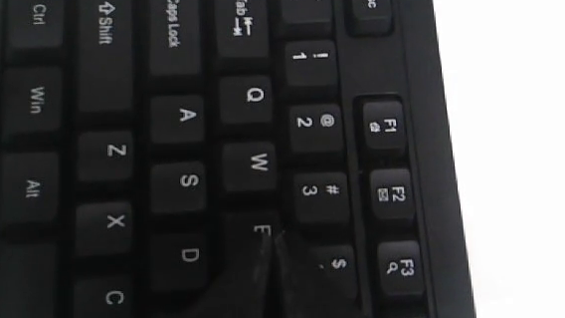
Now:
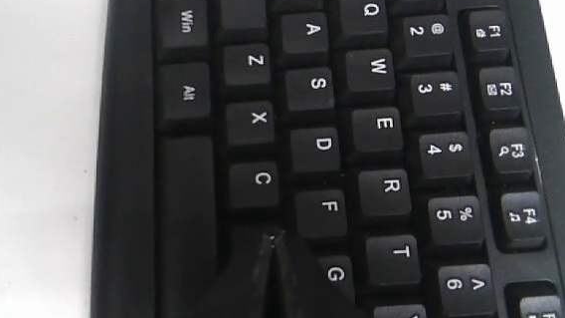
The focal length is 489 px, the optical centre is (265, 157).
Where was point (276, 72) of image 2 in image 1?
[141, 164]
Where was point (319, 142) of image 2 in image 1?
[185, 252]
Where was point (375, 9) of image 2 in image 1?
[260, 94]
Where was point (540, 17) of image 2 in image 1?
[443, 108]
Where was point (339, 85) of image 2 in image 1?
[213, 183]
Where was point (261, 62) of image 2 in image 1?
[123, 152]
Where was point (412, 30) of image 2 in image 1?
[299, 121]
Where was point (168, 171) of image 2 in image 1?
[1, 286]
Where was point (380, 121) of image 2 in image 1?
[256, 228]
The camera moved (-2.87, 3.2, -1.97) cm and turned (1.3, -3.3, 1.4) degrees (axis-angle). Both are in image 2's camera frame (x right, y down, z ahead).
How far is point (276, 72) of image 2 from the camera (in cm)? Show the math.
Match in image 1: (141, 164)
Lens distortion: small
With the camera's turn undone = (141, 164) rotated by (-1.3, 3.3, -1.4) degrees = (171, 178)
Shift in y = 178 - 72 = 106 px
Pixels from centre = 178 - 157 = 21 px
Depth = (focal length * move down - pixels from centre * move ahead) / shift = (489 * 3.2 - 21 * (-1.97)) / 106 = (1564.8 - (-41.37)) / 106 = 1606.17 / 106 = 15.2 cm
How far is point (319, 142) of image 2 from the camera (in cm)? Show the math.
Match in image 1: (185, 252)
Lens distortion: small
With the camera's turn undone = (185, 252) rotated by (-1.3, 3.3, -1.4) degrees = (216, 264)
Shift in y = 264 - 142 = 122 px
Pixels from centre = 264 - 157 = 107 px
Depth = (focal length * move down - pixels from centre * move ahead) / shift = (489 * 3.2 - 107 * (-1.97)) / 122 = (1564.8 - (-210.79)) / 122 = 1775.59 / 122 = 14.6 cm
